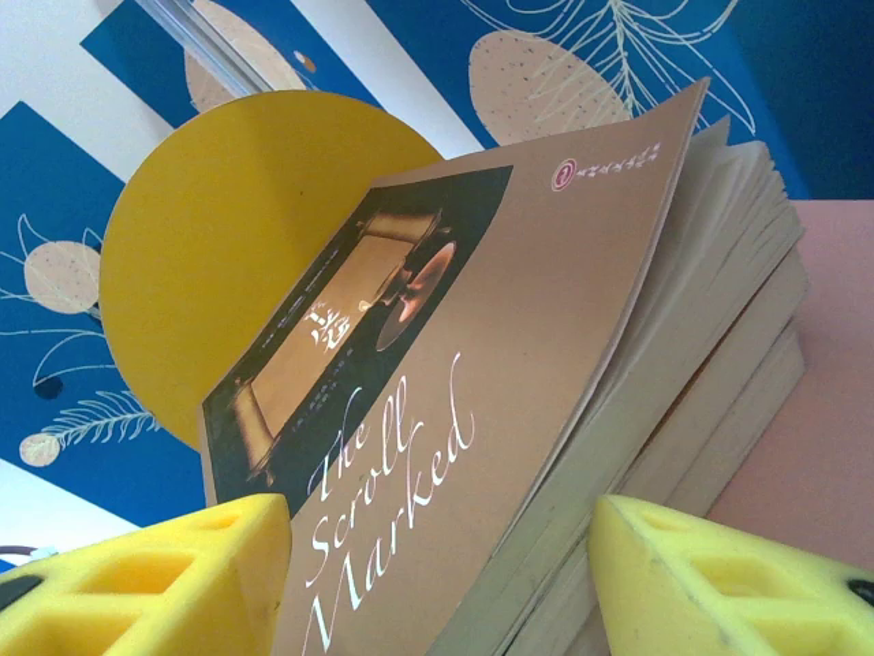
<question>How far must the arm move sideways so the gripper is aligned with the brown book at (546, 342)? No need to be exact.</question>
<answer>right by 2 centimeters</answer>
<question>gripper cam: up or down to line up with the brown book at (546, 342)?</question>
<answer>up</answer>
